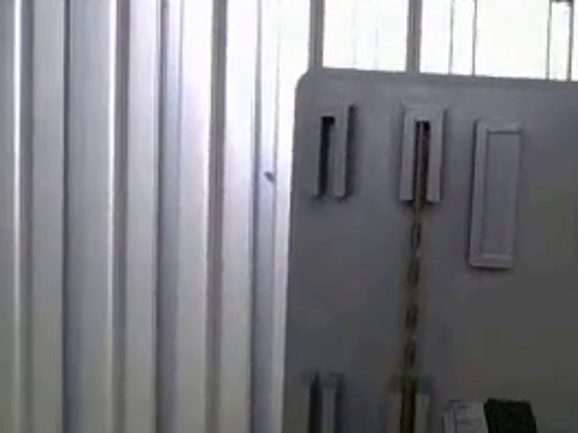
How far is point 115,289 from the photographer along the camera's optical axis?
1.231ft

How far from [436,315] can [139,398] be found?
0.130 metres

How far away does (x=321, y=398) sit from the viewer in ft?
1.123

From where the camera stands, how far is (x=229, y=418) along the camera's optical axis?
37.5cm

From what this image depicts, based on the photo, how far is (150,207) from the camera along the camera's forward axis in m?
0.370

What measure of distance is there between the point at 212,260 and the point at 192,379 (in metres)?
0.051

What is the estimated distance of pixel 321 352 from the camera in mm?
358

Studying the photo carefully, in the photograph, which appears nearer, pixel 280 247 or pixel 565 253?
pixel 565 253

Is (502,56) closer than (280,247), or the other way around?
(502,56)

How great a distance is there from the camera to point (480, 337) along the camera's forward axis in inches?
13.68

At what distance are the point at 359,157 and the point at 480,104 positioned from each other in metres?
0.052

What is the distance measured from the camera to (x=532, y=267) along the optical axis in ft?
1.119

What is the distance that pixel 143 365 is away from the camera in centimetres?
37.7

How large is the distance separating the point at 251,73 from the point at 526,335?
0.154m

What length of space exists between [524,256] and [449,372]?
5.7 centimetres

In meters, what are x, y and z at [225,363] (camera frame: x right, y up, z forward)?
(-0.026, -0.062, 0.373)

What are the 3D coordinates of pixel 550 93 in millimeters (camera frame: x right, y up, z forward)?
(103, 49, 333)

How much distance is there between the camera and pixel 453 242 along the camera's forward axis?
345mm

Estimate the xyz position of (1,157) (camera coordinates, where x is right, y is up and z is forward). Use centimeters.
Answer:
(-11.7, 2.5, 37.8)

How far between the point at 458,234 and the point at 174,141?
4.82 inches
